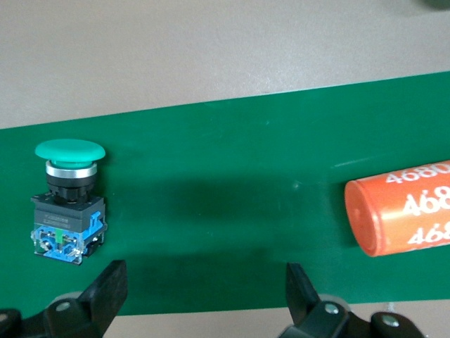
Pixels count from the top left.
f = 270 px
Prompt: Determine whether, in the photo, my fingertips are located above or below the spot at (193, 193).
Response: In the photo, the fingertips are below the spot at (193, 193).

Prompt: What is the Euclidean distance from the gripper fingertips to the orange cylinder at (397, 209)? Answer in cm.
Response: Around 11.3 centimeters to the orange cylinder at (397, 209).

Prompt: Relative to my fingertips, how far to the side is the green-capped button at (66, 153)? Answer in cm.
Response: Best guess: 8.6 centimeters left.

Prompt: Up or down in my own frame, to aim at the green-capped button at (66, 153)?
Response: The gripper should go up.

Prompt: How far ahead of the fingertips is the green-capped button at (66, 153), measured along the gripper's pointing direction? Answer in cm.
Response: Roughly 0.9 centimeters ahead of the tips.

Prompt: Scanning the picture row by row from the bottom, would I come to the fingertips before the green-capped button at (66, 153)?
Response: Yes.

